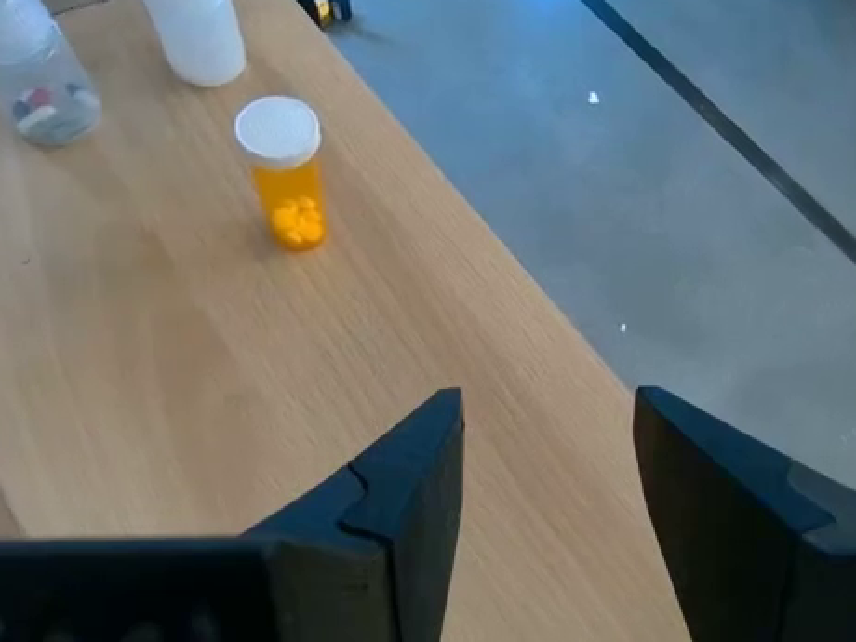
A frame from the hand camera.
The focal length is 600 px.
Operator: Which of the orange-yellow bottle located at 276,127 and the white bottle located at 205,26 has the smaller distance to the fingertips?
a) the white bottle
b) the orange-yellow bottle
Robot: b
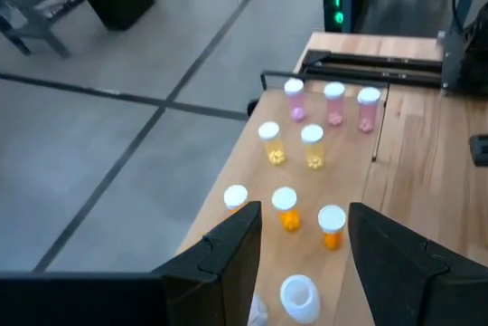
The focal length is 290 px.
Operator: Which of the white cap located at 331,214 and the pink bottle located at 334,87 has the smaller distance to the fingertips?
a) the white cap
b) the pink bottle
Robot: a
